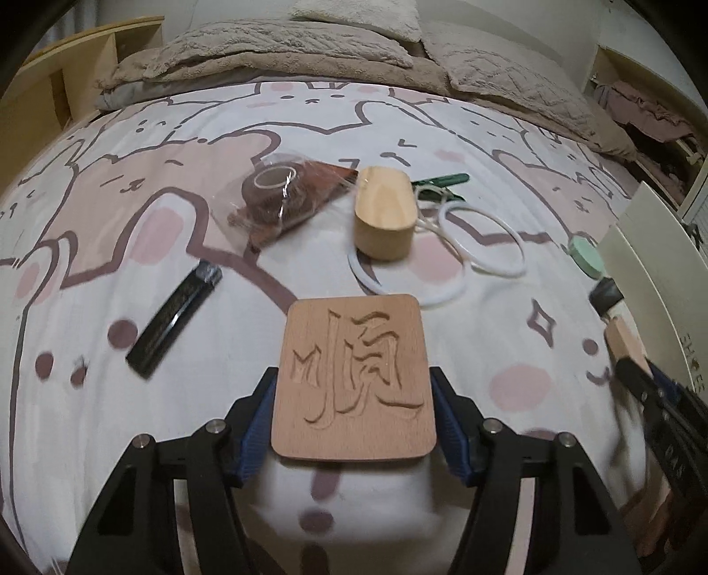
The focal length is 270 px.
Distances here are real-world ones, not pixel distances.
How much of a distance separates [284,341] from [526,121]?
0.83 m

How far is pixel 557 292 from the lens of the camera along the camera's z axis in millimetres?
168

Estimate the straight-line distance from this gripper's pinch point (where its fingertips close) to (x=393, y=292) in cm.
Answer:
5.3

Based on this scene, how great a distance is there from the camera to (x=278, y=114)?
0.31m

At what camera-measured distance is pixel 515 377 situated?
0.13 metres

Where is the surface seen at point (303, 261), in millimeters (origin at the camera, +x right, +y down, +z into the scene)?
(-29, -26, 163)

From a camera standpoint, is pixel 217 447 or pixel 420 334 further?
pixel 420 334

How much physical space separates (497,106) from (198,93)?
0.76 meters

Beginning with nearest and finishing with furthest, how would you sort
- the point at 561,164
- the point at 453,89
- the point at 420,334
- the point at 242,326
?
the point at 420,334, the point at 242,326, the point at 561,164, the point at 453,89

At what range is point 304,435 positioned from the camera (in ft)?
0.30

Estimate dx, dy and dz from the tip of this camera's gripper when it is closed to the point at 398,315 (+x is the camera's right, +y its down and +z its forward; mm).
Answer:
(21, -30, -11)

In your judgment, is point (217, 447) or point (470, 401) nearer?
point (217, 447)

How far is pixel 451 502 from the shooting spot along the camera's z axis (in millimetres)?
90

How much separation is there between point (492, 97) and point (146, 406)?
89.1 cm

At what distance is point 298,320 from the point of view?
12.1 centimetres

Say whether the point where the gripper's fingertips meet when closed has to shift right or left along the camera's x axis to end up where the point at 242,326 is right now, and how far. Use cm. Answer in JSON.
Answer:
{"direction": "left", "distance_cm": 5.6}

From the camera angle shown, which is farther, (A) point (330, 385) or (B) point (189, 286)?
(B) point (189, 286)

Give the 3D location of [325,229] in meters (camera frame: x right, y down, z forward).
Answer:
(-0.017, -0.050, 0.180)

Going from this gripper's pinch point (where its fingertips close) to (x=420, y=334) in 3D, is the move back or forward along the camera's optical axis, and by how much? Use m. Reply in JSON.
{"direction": "back", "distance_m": 0.018}

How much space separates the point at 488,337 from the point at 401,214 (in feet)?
0.29

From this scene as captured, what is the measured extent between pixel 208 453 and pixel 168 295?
0.11 meters

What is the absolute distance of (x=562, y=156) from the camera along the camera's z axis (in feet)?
1.33

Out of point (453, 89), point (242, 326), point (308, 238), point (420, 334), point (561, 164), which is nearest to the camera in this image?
point (420, 334)

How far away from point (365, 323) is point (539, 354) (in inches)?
4.43

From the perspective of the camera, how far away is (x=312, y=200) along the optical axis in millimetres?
165

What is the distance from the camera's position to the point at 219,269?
150 mm

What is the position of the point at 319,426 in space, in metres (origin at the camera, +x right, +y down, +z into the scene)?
(-0.012, 0.045, 0.092)
